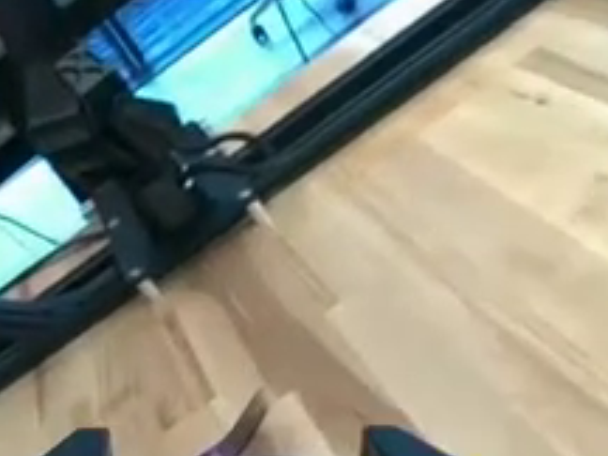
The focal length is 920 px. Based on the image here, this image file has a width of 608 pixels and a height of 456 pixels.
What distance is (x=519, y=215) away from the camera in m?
0.583

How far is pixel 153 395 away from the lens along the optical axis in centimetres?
62.3

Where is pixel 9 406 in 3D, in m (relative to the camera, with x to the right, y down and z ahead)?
(-0.239, 0.145, 0.707)

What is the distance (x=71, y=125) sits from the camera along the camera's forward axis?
0.658 m

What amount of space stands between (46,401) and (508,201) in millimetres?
370

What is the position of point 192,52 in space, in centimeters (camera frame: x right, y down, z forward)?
(-46.4, -71.1, 375.5)

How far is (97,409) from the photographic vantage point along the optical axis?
25.22 inches

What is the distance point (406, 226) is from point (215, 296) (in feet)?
0.497

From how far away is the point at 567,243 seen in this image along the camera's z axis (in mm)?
541

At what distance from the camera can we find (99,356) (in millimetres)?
698

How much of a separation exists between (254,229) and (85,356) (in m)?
0.169

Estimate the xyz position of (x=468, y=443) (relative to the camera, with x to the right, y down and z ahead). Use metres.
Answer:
(0.080, 0.107, 0.461)

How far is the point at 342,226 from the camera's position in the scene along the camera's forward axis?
672 mm

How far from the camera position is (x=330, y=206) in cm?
70.0

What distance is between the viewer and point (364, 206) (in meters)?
0.678

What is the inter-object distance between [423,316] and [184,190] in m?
0.254

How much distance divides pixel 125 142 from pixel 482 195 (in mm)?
263
